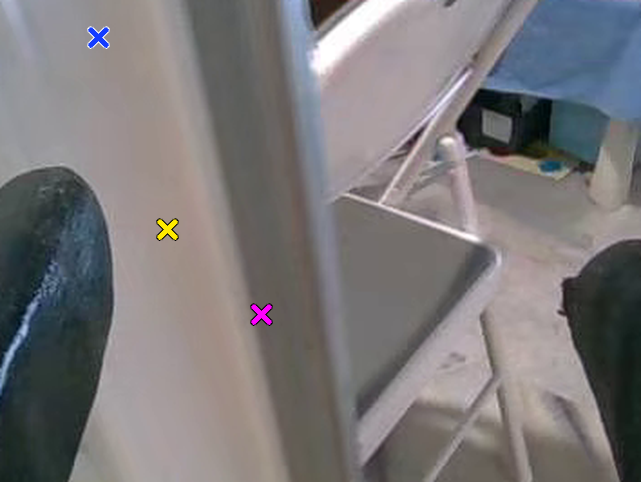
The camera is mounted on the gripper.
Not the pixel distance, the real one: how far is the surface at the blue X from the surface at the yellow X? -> Around 7 cm.
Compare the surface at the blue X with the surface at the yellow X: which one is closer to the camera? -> The surface at the blue X.
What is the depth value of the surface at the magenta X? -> Around 31 cm.
